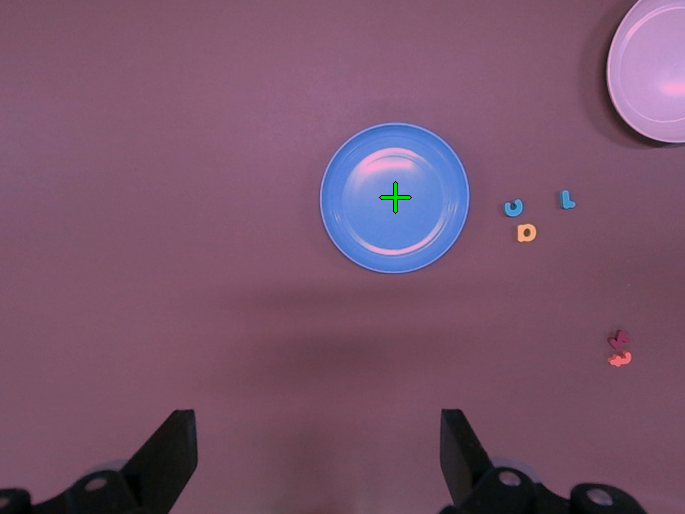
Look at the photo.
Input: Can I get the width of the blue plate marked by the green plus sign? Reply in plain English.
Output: Probably around 197 mm.
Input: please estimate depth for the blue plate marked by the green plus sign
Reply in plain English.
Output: Around 566 mm.
